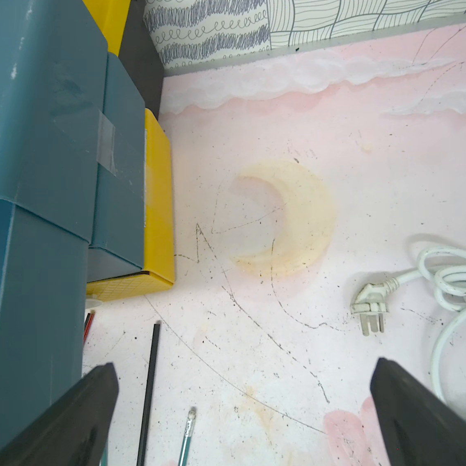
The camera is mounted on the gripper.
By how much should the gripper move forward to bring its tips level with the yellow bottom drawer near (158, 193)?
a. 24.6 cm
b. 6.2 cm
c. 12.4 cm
a. 24.6 cm
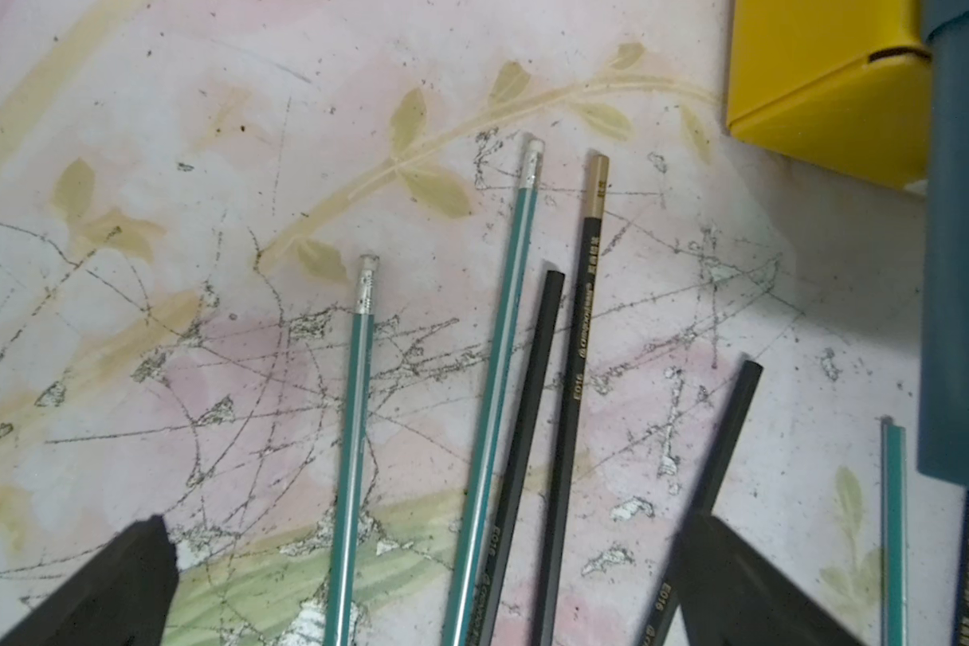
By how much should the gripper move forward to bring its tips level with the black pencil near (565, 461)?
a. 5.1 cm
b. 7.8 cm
b. 7.8 cm
